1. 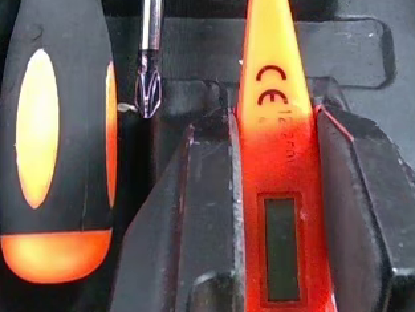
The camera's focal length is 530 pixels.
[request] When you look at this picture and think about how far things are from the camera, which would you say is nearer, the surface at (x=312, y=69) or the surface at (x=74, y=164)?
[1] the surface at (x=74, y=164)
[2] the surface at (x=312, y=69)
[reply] [1] the surface at (x=74, y=164)
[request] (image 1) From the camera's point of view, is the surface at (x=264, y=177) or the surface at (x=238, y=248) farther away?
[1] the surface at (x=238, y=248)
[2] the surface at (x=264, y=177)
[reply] [2] the surface at (x=264, y=177)
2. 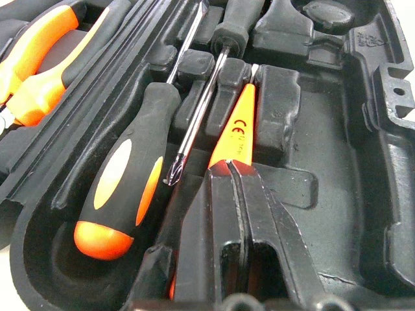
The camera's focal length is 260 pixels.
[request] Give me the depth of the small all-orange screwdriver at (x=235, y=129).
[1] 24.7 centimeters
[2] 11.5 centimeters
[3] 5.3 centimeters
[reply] [2] 11.5 centimeters
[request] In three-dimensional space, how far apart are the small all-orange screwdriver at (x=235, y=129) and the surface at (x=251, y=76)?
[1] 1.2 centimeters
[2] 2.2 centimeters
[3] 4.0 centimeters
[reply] [3] 4.0 centimeters
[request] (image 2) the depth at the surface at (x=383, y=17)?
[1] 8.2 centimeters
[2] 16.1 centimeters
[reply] [2] 16.1 centimeters
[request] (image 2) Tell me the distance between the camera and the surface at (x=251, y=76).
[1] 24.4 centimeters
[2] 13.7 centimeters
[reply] [2] 13.7 centimeters
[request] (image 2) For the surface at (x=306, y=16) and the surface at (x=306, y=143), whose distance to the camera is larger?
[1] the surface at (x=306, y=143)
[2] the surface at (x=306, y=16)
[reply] [2] the surface at (x=306, y=16)
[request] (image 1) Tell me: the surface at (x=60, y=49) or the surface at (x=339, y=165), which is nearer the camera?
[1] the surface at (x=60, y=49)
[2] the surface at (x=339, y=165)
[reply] [2] the surface at (x=339, y=165)
